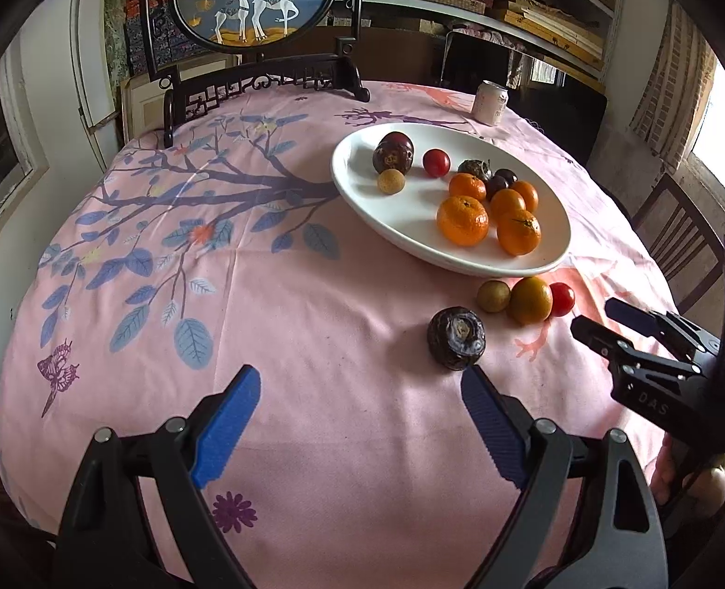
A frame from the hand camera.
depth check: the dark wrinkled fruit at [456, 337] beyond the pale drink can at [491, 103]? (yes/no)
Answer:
no
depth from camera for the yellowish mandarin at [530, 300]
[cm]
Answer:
That's 18.1 cm.
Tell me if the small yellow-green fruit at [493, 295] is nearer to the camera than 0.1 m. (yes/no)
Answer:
no
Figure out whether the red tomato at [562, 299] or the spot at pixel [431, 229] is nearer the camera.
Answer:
The red tomato at [562, 299] is closer to the camera.
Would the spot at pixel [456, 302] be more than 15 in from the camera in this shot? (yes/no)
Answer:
no
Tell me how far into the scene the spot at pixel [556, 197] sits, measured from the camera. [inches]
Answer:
Its depth is about 10.2 in.
